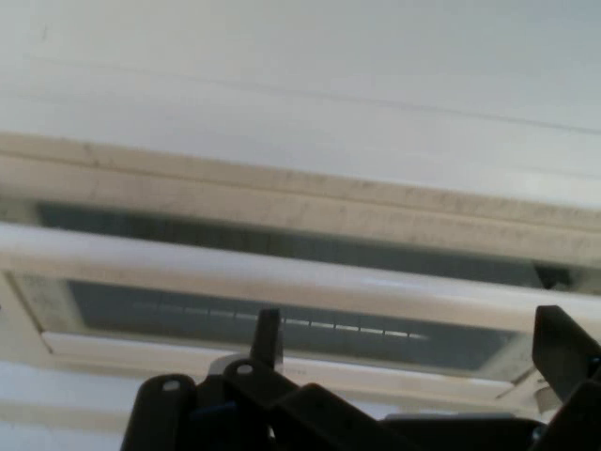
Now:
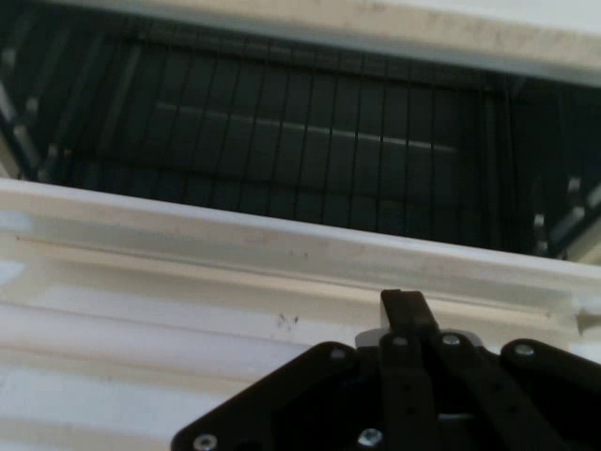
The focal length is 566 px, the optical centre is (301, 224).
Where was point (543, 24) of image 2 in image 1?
[492, 198]
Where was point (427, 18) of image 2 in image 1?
[406, 194]
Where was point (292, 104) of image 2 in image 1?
hidden
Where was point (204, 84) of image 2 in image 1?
hidden
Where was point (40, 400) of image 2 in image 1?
out of view
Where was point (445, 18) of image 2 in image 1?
[419, 194]
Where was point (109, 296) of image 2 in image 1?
[119, 396]
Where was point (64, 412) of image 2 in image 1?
out of view
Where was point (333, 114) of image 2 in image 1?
hidden
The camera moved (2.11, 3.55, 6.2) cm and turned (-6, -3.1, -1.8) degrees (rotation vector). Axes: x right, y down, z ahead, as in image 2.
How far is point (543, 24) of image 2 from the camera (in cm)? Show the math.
Match in image 1: (492, 198)
Lens distortion: small
Corrected for the turn = (492, 198) rotated by (6, 3.1, 1.8) degrees = (531, 144)
Disparity in y = 144 − 24 = 120 px
Pixels from centre = 144 − 224 = -80 px
Depth = (focal length × move down − pixels from centre × move ahead) ÷ disparity = (566 × 3.55 − (-80) × 6.2) ÷ 120 = (2009.3 − (-496)) ÷ 120 = 2505.3 ÷ 120 = 20.9 cm
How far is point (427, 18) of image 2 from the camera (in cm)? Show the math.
Match in image 1: (406, 194)
Lens distortion: small
Corrected for the turn = (406, 194) rotated by (6, 3.1, 1.8) degrees = (441, 137)
Disparity in y = 137 − 18 = 119 px
Pixels from centre = 137 − 224 = -87 px
Depth = (focal length × move down − pixels from centre × move ahead) ÷ disparity = (566 × 3.55 − (-87) × 6.2) ÷ 119 = (2009.3 − (-539.4)) ÷ 119 = 2548.7 ÷ 119 = 21.4 cm
